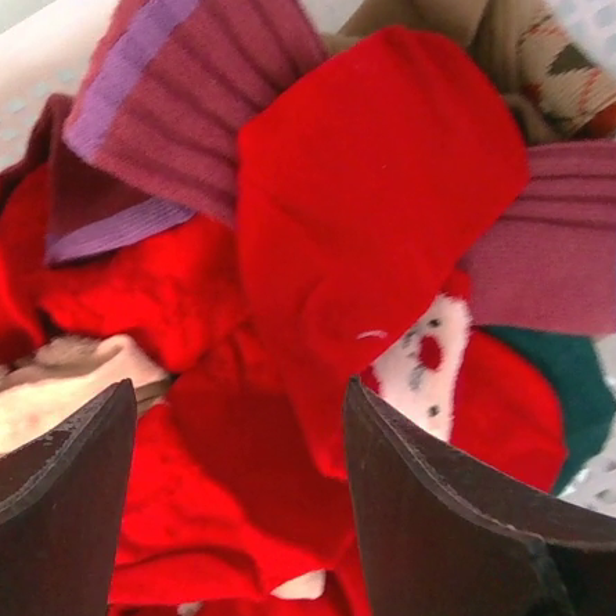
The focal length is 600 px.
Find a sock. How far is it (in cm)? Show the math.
Pixel: (598, 260)
Opposite edges: (596, 141), (596, 334)
Apparent span = 334 - 141 = 193 px
True span ≈ 7.4 cm
Depth = focal length * true span / apparent span = 600 * 7.4 / 193 = 23.0 cm
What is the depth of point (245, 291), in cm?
16.6
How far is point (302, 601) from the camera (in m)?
0.21
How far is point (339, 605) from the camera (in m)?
0.21
